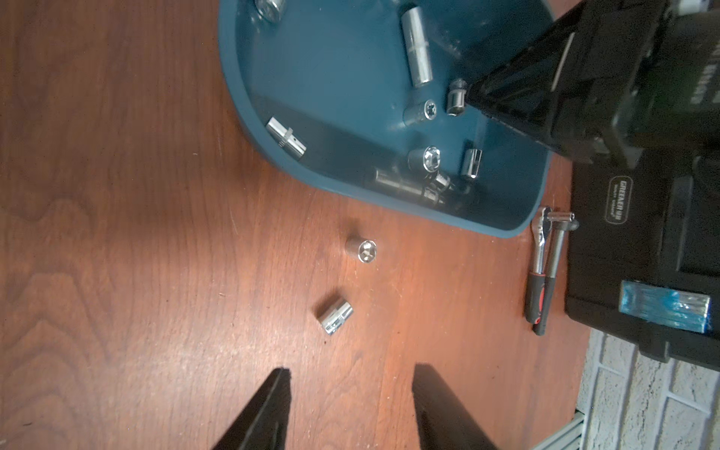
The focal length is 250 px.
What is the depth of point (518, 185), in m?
0.23
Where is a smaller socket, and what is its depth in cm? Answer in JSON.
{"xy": [423, 111], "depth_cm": 19.4}
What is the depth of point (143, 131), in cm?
13.3
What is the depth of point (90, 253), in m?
0.13
